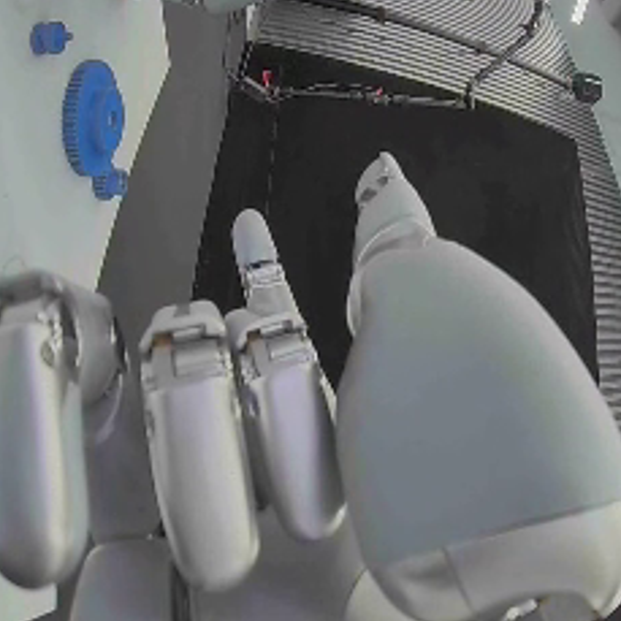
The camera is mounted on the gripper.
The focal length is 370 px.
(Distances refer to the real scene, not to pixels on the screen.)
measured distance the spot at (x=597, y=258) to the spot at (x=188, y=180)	1448 millimetres
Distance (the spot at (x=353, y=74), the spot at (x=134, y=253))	888 millimetres
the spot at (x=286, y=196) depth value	933 millimetres
